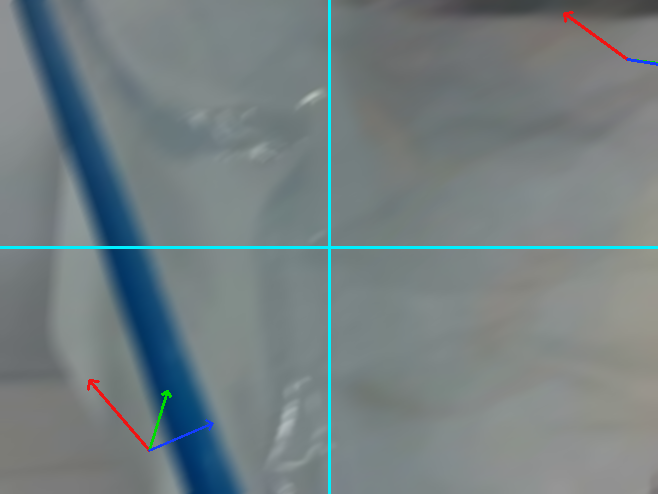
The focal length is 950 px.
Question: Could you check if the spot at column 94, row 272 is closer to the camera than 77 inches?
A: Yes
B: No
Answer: A

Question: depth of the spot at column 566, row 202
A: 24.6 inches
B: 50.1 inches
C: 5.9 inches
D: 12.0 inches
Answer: D

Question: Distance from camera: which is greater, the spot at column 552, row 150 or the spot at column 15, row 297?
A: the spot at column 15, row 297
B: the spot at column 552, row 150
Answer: A

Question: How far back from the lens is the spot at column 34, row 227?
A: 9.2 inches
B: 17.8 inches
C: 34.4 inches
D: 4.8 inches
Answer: C

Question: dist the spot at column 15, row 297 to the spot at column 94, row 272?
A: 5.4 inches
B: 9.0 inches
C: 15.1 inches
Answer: A

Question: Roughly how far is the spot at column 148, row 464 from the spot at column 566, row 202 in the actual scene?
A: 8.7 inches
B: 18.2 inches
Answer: B

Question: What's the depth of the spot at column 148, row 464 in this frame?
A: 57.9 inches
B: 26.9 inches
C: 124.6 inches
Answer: B

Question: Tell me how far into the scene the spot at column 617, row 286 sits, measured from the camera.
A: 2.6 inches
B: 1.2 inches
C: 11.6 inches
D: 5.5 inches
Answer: C

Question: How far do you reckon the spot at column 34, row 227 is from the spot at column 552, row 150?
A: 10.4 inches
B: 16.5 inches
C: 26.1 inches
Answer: C

